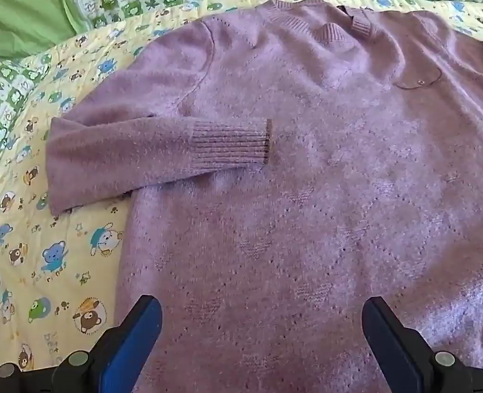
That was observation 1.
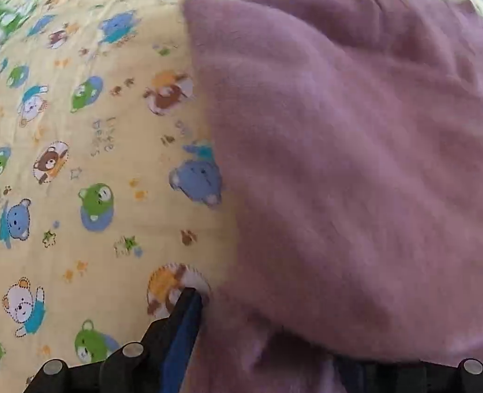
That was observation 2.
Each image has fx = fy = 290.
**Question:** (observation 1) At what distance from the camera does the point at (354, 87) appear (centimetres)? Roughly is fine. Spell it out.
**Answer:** twenty-nine centimetres

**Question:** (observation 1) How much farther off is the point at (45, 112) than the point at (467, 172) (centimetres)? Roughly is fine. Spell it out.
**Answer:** sixteen centimetres

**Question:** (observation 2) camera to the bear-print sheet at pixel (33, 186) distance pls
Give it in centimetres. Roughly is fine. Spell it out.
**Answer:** fifteen centimetres

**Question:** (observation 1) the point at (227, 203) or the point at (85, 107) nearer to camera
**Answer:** the point at (227, 203)

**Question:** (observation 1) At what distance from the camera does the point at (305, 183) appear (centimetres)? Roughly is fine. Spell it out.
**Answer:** twenty-three centimetres

